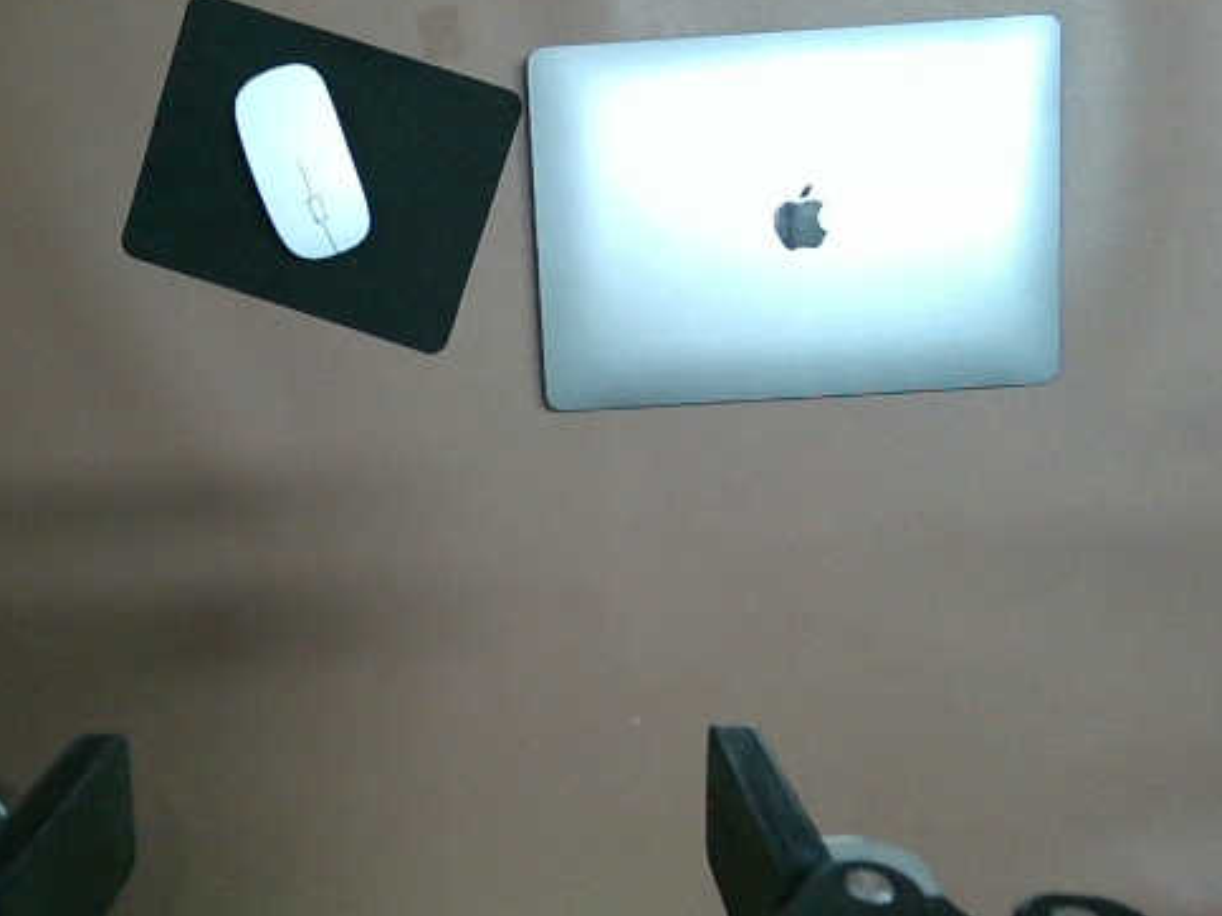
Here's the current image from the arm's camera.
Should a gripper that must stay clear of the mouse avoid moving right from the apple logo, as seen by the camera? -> no
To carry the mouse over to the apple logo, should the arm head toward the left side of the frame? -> no
